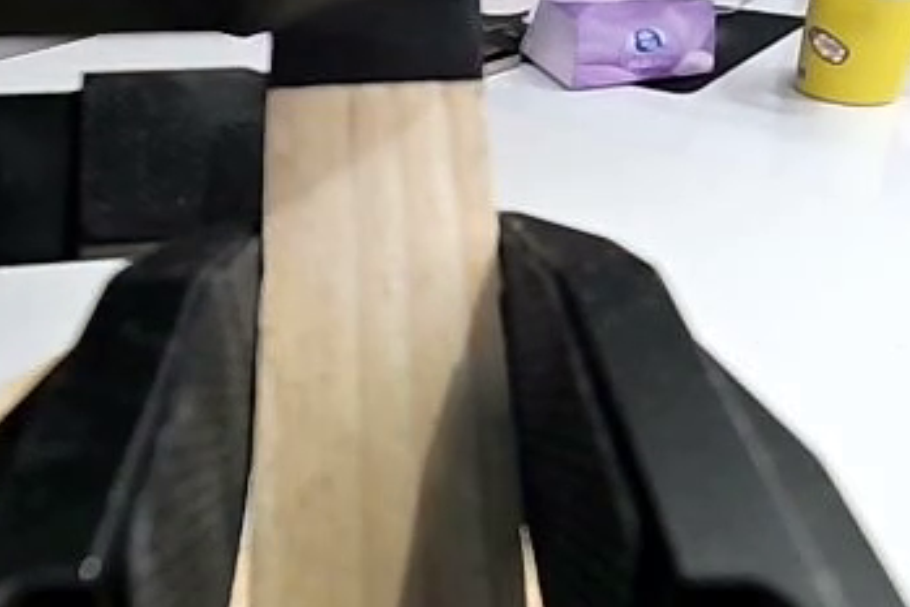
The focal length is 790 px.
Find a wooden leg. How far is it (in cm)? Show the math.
Pixel: (384, 436)
Opposite edges: (259, 384), (507, 384)
Apparent size = 507 - 259 = 248 px
Actual size: about 2.7 cm
Distance from the camera = focal length * actual size / apparent size = 790 * 2.7 / 248 = 8.6 cm
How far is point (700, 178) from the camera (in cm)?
46.6
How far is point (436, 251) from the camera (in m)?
0.090
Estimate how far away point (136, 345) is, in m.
0.067
